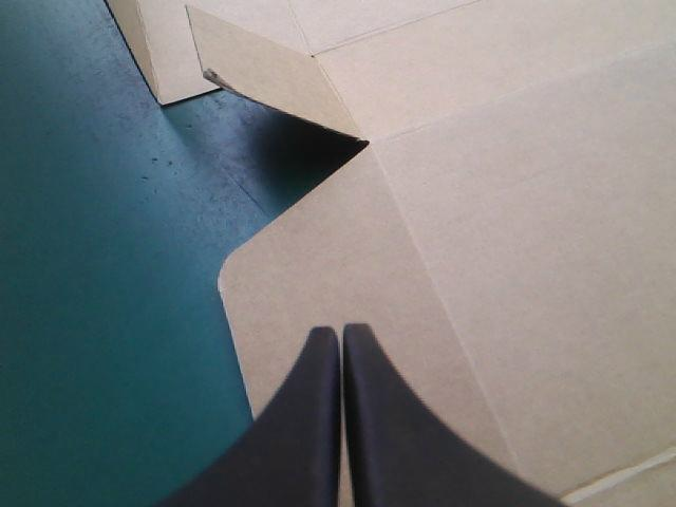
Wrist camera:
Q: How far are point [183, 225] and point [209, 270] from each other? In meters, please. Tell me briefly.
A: ~0.033 m
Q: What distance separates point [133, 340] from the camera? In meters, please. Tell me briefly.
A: Approximately 0.255 m.
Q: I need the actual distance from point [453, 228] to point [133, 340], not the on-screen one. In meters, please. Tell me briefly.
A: Straight line: 0.167 m.
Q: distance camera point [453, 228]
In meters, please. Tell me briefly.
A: It's 0.265 m away.
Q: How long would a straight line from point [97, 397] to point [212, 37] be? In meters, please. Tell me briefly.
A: I'd say 0.184 m.
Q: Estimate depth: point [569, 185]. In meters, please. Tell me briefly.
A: Looks like 0.271 m.
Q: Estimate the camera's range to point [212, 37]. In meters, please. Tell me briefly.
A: 0.268 m, roughly.
